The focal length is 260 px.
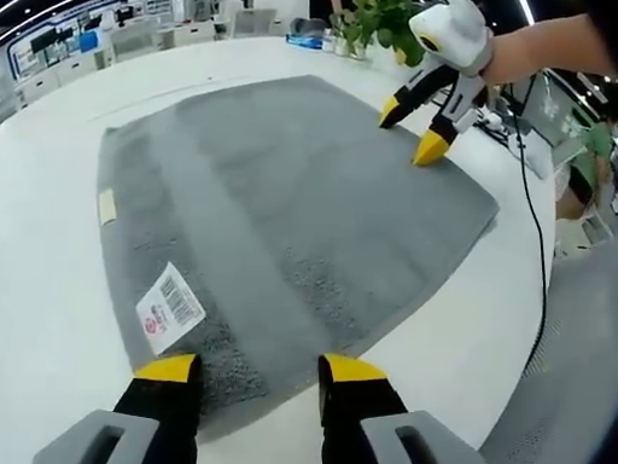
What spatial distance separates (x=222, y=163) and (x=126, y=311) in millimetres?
146

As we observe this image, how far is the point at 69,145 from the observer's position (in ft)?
0.726

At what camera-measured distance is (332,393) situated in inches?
3.13

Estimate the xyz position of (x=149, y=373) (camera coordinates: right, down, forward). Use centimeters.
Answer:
(-5.9, 5.4, 7.2)

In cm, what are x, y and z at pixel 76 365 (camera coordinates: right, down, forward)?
(-13.2, 7.9, 8.6)

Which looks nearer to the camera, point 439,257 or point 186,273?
point 186,273

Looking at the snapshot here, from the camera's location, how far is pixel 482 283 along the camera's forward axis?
17.9 centimetres

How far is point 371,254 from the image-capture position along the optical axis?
0.172 meters

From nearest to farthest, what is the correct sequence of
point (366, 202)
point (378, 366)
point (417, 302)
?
point (378, 366)
point (417, 302)
point (366, 202)

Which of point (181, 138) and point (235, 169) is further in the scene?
point (181, 138)

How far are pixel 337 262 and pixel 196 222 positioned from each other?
10.0 cm

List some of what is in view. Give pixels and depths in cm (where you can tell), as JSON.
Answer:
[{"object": "grey towel", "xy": [279, 190], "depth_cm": 19.8}, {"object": "white table", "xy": [13, 300]}, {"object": "black cable", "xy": [542, 253]}, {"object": "potted green plant", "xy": [383, 17]}, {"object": "white barcode label", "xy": [169, 306], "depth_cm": 12.2}]

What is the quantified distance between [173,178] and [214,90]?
24.5 cm

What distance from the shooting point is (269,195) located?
19.3cm

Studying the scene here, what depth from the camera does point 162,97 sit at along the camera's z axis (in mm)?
325

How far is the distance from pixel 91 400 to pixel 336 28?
915mm

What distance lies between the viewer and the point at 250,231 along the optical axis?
168mm

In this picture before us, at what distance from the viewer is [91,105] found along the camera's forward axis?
1.029 ft
